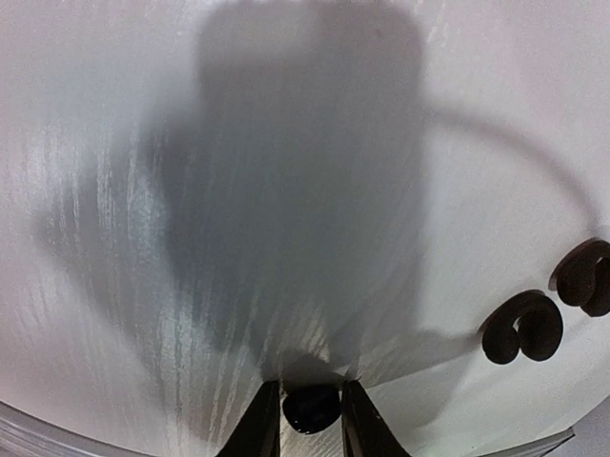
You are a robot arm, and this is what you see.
Question: The point at (252, 365) — depth?
1) 5.8 cm 2) 8.2 cm 3) 11.6 cm
Answer: 2

Question: The earbud at (312, 408) — depth?
1) 4.7 cm 2) 8.8 cm
Answer: 2

Question: The point at (241, 281) — depth?
1) 31.5 cm 2) 6.6 cm 3) 14.4 cm 4) 69.0 cm
Answer: 2

